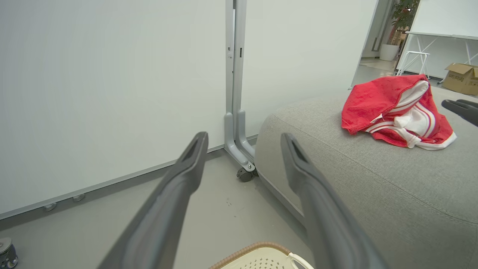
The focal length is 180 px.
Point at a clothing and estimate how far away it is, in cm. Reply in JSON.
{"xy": [392, 108], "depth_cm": 40.7}
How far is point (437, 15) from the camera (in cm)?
252.8
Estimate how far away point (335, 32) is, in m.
0.982
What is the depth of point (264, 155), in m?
0.616
